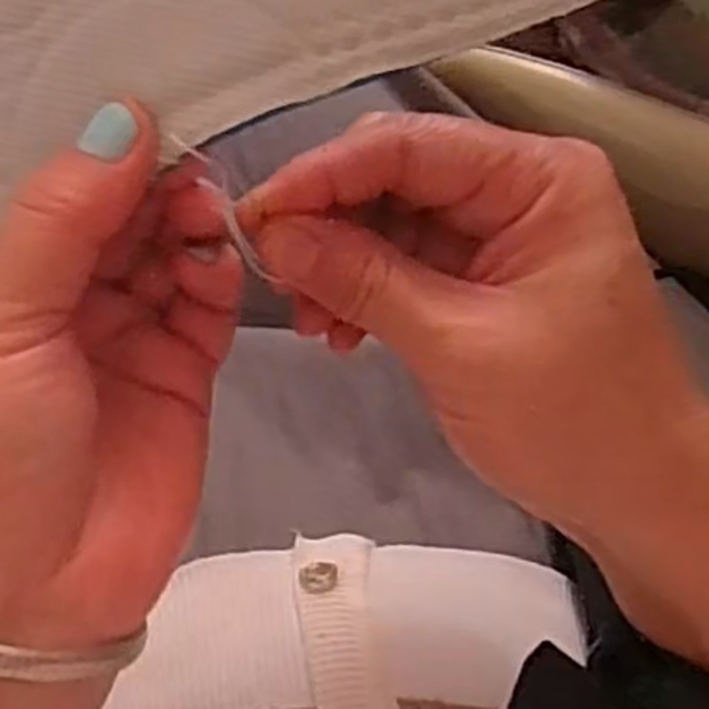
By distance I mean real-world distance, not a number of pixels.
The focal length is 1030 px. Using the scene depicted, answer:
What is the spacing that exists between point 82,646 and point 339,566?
12.4 centimetres

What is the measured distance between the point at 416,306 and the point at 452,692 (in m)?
0.128

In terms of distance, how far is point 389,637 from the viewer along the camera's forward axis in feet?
1.000

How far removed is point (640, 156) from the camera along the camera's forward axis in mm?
487

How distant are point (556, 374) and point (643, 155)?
29.3 cm

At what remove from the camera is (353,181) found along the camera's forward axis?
22.9 cm

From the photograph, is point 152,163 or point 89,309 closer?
point 152,163

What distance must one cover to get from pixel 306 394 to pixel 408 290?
169 mm

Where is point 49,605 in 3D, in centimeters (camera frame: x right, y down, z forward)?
(-6.1, 5.0, 20.2)

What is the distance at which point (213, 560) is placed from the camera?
1.065 ft

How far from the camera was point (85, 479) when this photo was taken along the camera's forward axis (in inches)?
8.14

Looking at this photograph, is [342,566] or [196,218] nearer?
[196,218]

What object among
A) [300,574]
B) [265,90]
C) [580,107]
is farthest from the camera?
[580,107]

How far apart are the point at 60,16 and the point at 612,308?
131mm

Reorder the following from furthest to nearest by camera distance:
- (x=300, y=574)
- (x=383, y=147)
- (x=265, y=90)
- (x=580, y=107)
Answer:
(x=580, y=107) → (x=300, y=574) → (x=383, y=147) → (x=265, y=90)

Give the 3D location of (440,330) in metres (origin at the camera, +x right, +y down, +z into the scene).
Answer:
(0.018, -0.006, 0.224)

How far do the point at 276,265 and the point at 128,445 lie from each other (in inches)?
2.08

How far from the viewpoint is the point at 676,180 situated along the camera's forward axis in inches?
19.06

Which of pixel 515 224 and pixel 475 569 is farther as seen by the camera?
pixel 475 569

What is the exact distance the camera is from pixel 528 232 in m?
0.229

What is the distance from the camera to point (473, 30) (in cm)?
20.0

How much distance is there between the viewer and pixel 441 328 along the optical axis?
224mm

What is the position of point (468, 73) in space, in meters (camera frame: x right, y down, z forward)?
(0.055, -0.138, 0.503)
